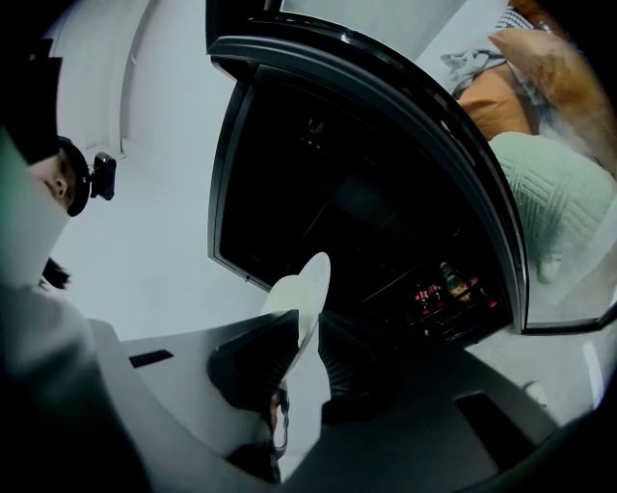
Q: How far is point <184, 295> from me, looking through this camera, in centimetres?
A: 42.1 cm
